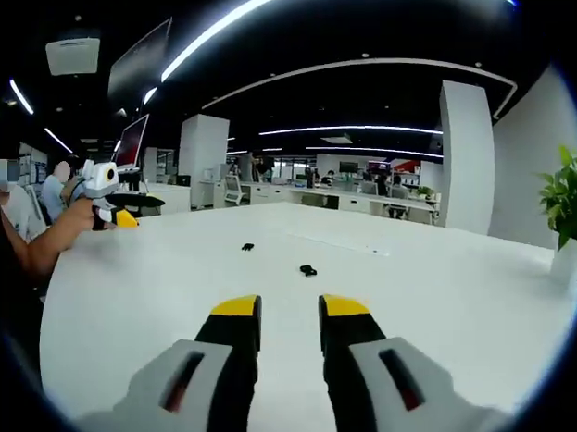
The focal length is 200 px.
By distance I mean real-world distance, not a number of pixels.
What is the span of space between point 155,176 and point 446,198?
6623mm

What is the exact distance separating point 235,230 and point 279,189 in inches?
94.05

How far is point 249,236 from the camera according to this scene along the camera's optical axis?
0.49 metres

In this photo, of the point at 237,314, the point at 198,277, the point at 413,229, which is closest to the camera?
the point at 237,314

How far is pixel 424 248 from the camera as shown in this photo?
438 millimetres

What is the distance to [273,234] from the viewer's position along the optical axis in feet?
1.72

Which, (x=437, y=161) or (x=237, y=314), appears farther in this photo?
(x=437, y=161)

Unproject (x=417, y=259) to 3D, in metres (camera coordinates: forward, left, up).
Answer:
(0.364, -0.290, -0.099)

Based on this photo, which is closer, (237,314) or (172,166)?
(237,314)

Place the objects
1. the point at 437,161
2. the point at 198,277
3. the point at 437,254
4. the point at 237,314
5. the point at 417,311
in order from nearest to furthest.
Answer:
the point at 237,314, the point at 417,311, the point at 198,277, the point at 437,254, the point at 437,161

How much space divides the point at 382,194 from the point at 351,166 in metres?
1.14

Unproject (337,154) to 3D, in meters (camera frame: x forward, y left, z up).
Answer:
(4.549, -1.207, 1.505)

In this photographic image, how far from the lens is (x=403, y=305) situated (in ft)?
0.69

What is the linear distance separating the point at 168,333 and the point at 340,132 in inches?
199.15

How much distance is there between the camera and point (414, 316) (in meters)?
0.18

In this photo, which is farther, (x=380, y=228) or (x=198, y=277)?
(x=380, y=228)

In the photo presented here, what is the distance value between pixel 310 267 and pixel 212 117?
5.27 meters

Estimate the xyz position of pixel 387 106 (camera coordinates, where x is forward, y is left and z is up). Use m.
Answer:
(3.066, -1.959, 2.159)

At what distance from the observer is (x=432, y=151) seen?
3933 millimetres

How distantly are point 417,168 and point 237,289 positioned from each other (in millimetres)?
5331

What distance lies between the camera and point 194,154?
4.22m

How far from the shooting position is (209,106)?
3935 mm

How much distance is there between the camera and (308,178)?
11.102ft
